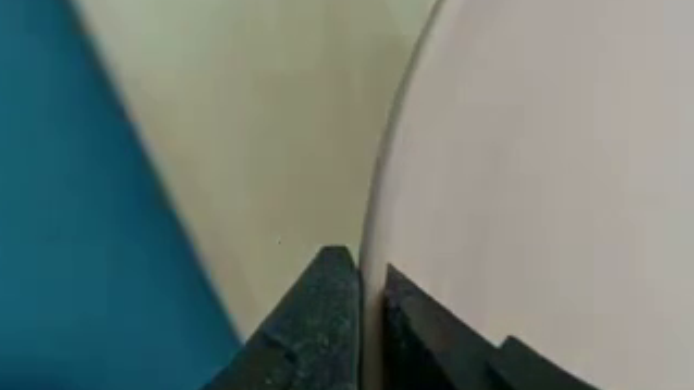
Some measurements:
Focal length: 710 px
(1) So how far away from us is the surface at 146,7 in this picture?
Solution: From the lens, the surface at 146,7 is about 22.1 centimeters away.
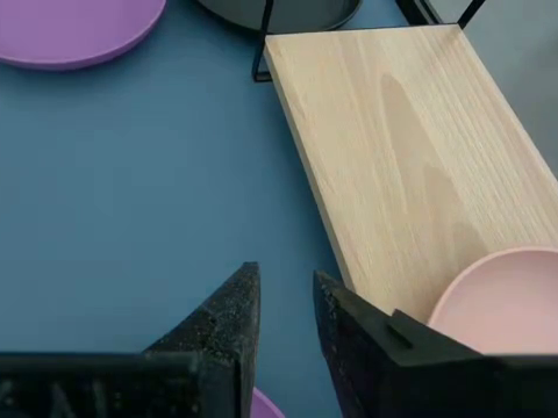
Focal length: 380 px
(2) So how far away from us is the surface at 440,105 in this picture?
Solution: From the lens, the surface at 440,105 is about 31.3 centimeters away.
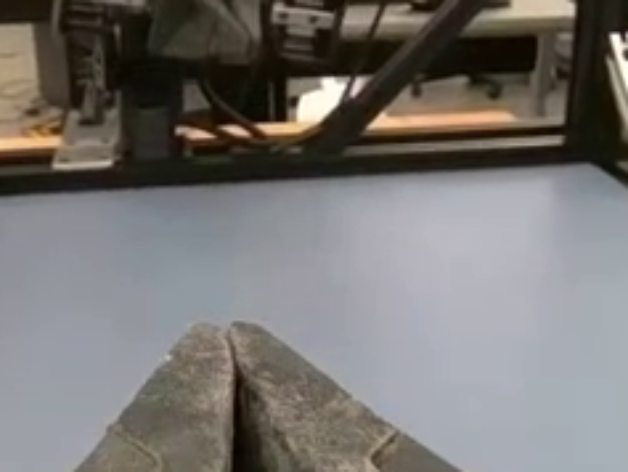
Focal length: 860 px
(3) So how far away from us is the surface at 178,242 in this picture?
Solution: From the lens, the surface at 178,242 is about 59.5 centimeters away.
